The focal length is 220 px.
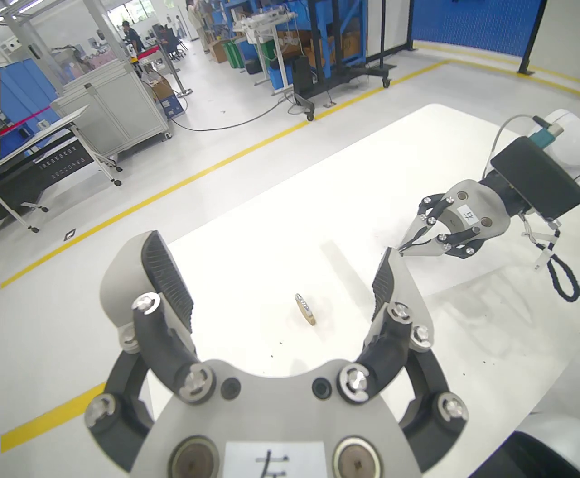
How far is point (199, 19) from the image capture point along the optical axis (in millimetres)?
4962

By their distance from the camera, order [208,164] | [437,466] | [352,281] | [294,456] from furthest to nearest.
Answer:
[208,164] → [352,281] → [437,466] → [294,456]

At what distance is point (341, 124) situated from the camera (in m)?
2.003

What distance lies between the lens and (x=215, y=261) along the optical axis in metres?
0.465

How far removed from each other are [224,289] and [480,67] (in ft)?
11.841

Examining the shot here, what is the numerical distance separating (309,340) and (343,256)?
0.540 ft

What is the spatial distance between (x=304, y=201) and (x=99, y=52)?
3.092 metres

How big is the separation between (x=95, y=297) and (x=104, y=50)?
8.181ft

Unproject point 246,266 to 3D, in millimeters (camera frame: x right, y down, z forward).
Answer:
(-73, 53, 444)

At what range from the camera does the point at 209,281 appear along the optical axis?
1.445ft

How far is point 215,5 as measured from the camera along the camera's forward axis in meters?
4.274

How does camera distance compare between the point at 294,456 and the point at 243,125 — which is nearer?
the point at 294,456

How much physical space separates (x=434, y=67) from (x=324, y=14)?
4.673 feet

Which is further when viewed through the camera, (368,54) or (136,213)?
(368,54)

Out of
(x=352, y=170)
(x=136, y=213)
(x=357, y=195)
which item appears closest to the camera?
(x=357, y=195)

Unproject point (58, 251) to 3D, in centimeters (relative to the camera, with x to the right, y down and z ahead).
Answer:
(-201.9, 10.2, 183.2)

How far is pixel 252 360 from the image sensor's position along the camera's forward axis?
340 millimetres

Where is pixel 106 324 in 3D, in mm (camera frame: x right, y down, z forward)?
(-1094, 523, 1287)

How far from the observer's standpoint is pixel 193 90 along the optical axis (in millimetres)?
3752

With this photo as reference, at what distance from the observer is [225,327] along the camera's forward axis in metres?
0.380

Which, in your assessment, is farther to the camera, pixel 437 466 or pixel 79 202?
pixel 79 202

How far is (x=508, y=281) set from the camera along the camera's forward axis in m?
0.329

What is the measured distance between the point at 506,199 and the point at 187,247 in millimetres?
555
